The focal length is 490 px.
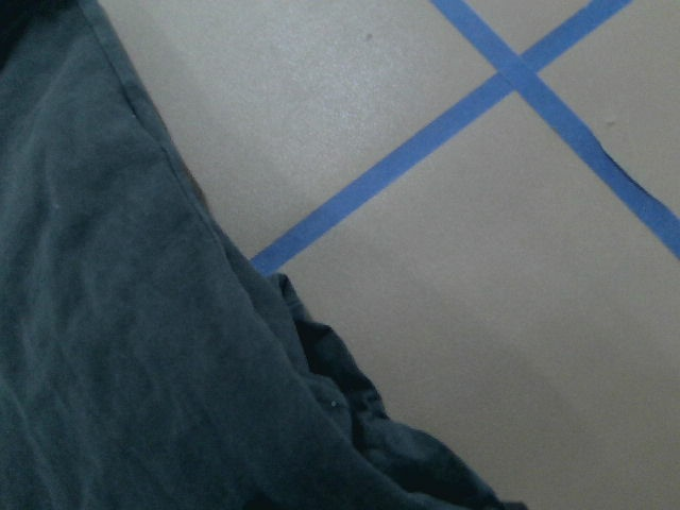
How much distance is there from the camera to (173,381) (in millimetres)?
155

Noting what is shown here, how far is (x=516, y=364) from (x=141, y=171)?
15.5 centimetres

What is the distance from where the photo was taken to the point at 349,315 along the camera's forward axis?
0.600ft

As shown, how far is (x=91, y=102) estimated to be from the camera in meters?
0.207

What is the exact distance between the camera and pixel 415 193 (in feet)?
0.617

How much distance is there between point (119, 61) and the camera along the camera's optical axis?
21.5 cm

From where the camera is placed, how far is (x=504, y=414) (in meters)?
0.168

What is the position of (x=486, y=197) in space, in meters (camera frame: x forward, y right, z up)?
(0.183, 0.054, 0.021)

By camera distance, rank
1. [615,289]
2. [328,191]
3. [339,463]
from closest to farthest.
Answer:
[339,463], [615,289], [328,191]

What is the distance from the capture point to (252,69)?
0.703ft

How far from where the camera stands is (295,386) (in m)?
0.149

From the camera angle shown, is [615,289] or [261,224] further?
[261,224]

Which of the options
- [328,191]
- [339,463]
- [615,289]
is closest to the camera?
[339,463]

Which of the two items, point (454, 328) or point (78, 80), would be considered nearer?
point (454, 328)

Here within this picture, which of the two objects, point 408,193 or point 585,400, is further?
point 408,193

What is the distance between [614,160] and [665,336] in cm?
6.3

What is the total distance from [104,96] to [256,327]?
12.8cm

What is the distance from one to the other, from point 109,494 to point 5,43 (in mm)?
201

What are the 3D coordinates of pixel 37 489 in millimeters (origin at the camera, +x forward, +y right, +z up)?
(172, -107, -83)

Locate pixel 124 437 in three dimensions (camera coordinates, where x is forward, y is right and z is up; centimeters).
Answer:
(15.9, -7.0, -6.0)

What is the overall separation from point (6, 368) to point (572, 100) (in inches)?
9.26

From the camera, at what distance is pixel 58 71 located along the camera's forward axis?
217mm

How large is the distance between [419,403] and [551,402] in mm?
44
